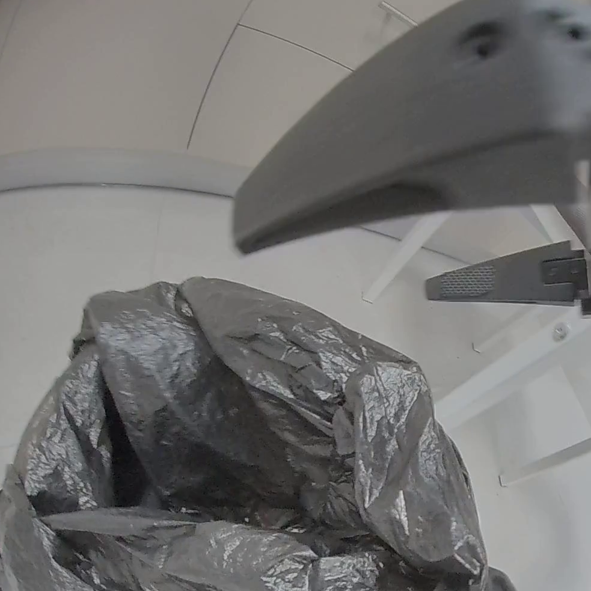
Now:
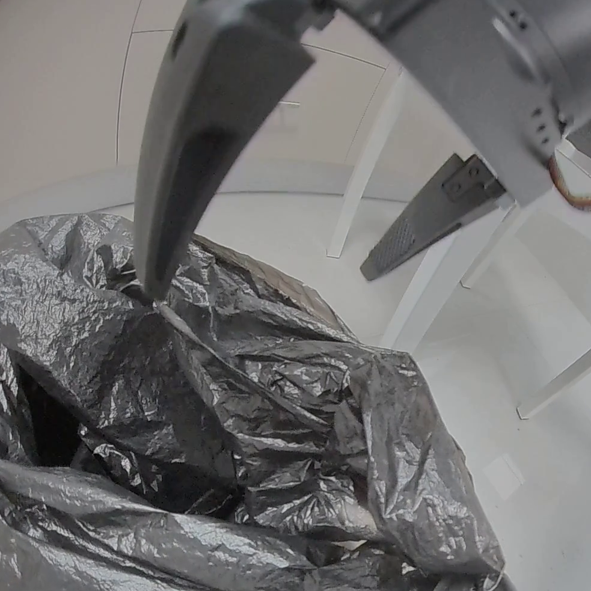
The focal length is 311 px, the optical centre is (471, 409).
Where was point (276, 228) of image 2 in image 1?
[321, 258]
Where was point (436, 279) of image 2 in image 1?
[478, 399]
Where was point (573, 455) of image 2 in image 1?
[540, 524]
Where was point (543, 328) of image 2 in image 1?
[536, 401]
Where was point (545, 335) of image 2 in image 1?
[536, 408]
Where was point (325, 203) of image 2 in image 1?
[370, 241]
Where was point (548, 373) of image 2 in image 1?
[533, 445]
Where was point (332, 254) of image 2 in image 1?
[368, 298]
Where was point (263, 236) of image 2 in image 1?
[308, 264]
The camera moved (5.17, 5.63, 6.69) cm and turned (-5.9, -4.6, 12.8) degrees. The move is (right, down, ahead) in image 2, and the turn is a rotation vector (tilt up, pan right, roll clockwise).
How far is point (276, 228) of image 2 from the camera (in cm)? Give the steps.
Same point in image 1: (321, 258)
Lens distortion: too large to triangulate
Depth by eye ≈ 50.4 cm
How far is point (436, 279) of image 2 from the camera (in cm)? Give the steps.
Same point in image 1: (478, 399)
Lens distortion: too large to triangulate
Depth by eye ≈ 23.0 cm
